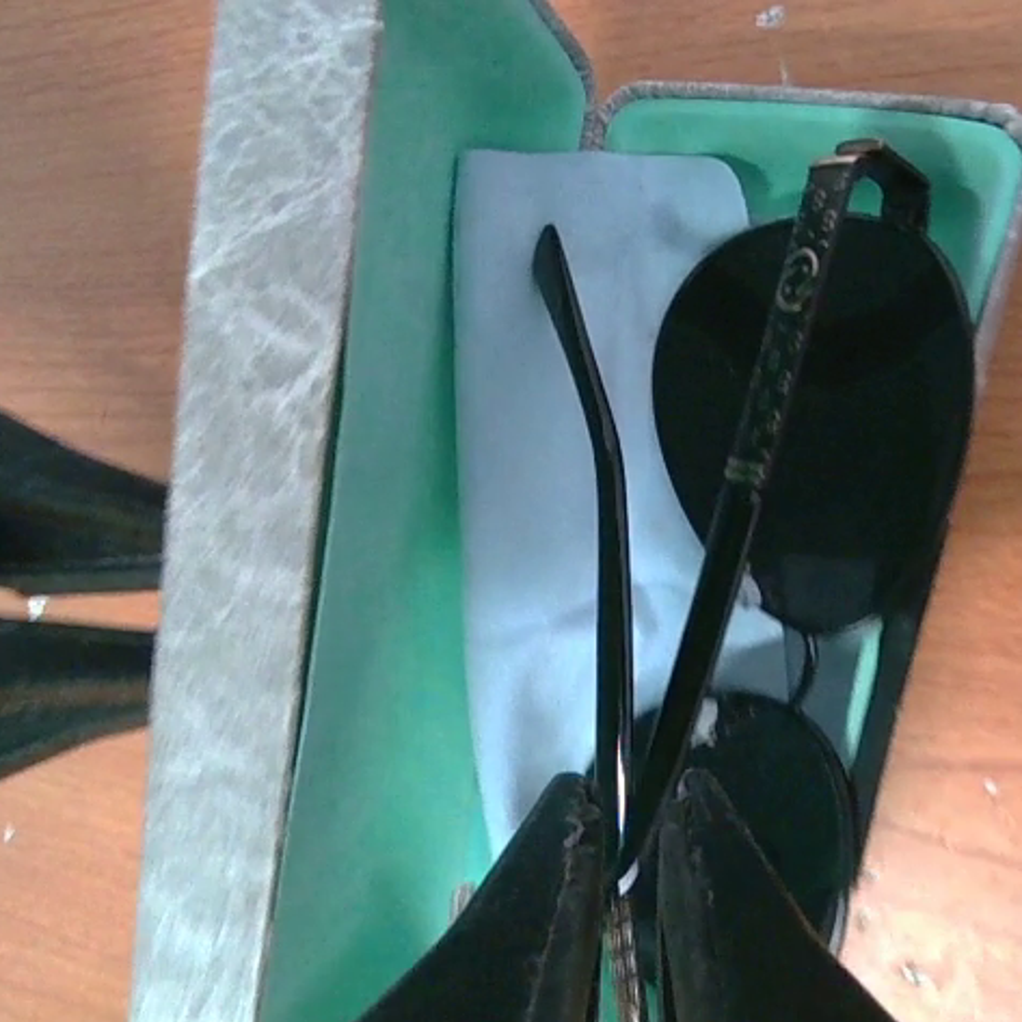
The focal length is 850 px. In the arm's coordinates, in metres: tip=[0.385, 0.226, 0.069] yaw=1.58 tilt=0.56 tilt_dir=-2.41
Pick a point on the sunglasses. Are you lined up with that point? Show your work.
Sunglasses: at (837, 433)
Going straight down, the gripper lands at: (728, 707)
Offset right in the image ≈ 0.017 m
Offset up in the image ≈ 0.042 m
Image right, in the arm's axes = (cos(yaw), sin(yaw)) = (cos(1.58), sin(1.58)) = (-0.009, 1.000)
Image up, in the arm's axes = (-sin(yaw), cos(yaw)) = (-1.000, -0.009)
Move = offset right × image right + offset up × image up = 0.017 × (-0.009, 1.000) + 0.042 × (-1.000, -0.009) = (-0.042, 0.017) m
Target = tip + move = (0.385, 0.226) + (-0.042, 0.017) = (0.343, 0.243) m
Length of the move = √((-0.042)² + 0.017²) = 0.045 m
Lined up (within 0.02 m)? 0.045 ≥ 0.02, so no
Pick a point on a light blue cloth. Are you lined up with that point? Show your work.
Light blue cloth: at (502, 543)
Going straight down, the gripper lands at: (728, 707)
Offset right in the image ≈ -0.033 m
Offset up in the image ≈ 0.026 m
Image right, in the arm's axes = (cos(yaw), sin(yaw)) = (cos(1.58), sin(1.58)) = (-0.009, 1.000)
Image up, in the arm's axes = (-sin(yaw), cos(yaw)) = (-1.000, -0.009)
Move = offset right × image right + offset up × image up = -0.033 × (-0.009, 1.000) + 0.026 × (-1.000, -0.009) = (-0.026, -0.033) m
Target = tip + move = (0.385, 0.226) + (-0.026, -0.033) = (0.359, 0.193) m
Length of the move = √((-0.026)² + (-0.033)²) = 0.042 m
Lined up (within 0.02 m)? 0.042 ≥ 0.02, so no
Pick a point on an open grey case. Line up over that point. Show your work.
Open grey case: at (253, 543)
Going straight down, the gripper lands at: (728, 707)
Offset right in the image ≈ -0.030 m
Offset up in the image ≈ 0.031 m
Image right, in the arm's axes = (cos(yaw), sin(yaw)) = (cos(1.58), sin(1.58)) = (-0.009, 1.000)
Image up, in the arm's axes = (-sin(yaw), cos(yaw)) = (-1.000, -0.009)
Move = offset right × image right + offset up × image up = -0.030 × (-0.009, 1.000) + 0.031 × (-1.000, -0.009) = (-0.031, -0.030) m
Target = tip + move = (0.385, 0.226) + (-0.031, -0.030) = (0.354, 0.196) m
Length of the move = √((-0.031)² + (-0.030)²) = 0.043 m
Lined up to begin with (within 0.02 m)? 0.043 ≥ 0.02, so no
